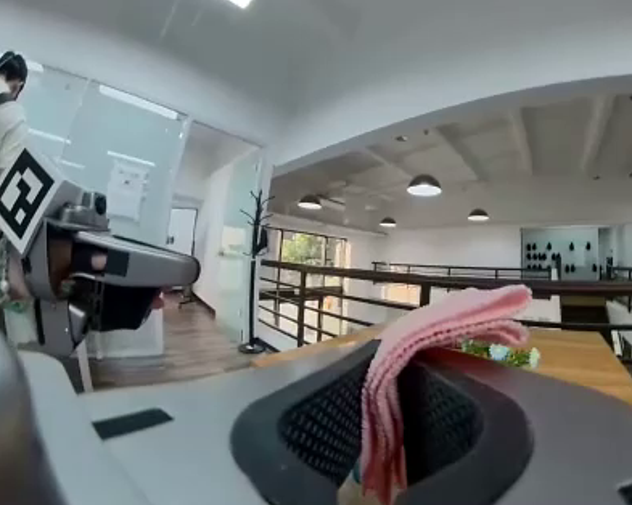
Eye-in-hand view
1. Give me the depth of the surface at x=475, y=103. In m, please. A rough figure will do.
~1.1 metres
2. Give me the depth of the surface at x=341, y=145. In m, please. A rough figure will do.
~2.1 metres
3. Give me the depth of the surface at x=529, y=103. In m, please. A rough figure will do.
~0.9 metres
